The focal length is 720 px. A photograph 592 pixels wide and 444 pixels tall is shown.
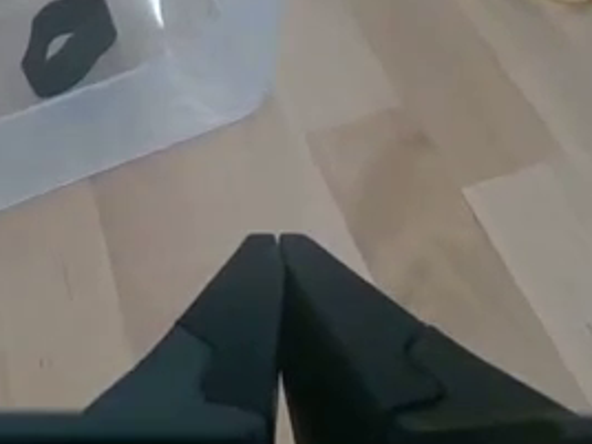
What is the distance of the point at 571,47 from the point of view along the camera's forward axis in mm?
331

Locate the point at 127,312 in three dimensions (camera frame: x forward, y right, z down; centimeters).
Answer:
(26.7, -6.4, 3.4)

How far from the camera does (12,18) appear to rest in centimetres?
34.6

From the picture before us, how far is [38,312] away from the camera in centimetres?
26.6

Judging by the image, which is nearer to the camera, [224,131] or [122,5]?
[224,131]

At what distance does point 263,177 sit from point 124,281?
2.79 inches

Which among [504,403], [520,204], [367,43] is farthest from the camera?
[367,43]

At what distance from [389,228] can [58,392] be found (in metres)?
0.137

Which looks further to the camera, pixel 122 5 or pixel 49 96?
pixel 122 5

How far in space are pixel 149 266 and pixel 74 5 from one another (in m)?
0.136

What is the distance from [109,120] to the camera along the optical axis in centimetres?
27.1

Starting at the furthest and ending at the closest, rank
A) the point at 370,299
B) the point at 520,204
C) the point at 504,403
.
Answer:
the point at 520,204, the point at 370,299, the point at 504,403

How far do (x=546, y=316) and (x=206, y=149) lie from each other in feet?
0.477

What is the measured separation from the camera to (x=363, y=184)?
0.295 metres

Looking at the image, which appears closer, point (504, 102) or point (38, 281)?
point (38, 281)

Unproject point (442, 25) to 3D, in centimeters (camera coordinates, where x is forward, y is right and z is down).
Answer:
(33.9, 6.7, -9.2)

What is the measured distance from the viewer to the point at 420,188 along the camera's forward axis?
29.4 cm

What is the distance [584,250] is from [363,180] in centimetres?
8.4

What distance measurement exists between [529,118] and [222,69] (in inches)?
5.13

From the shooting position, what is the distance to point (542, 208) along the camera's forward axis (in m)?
0.289

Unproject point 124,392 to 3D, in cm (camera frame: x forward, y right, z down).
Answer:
(6.3, -1.5, 1.5)

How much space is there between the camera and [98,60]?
1.070ft

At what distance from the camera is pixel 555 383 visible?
0.837ft
